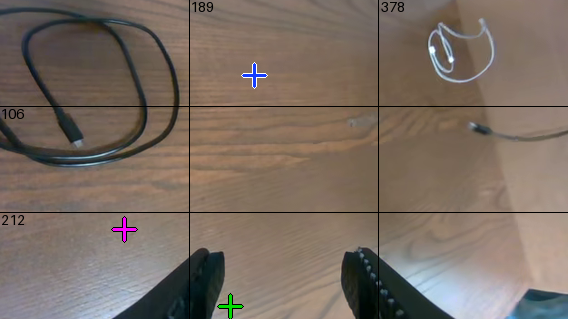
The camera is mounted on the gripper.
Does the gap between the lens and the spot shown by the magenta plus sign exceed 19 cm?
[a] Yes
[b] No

[a] Yes

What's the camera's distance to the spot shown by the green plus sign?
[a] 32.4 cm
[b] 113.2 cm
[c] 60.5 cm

[a] 32.4 cm

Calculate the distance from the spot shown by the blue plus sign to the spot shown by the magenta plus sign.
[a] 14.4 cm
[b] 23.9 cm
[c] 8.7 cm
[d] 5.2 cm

[b] 23.9 cm

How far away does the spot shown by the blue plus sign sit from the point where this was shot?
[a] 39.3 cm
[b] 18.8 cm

[a] 39.3 cm

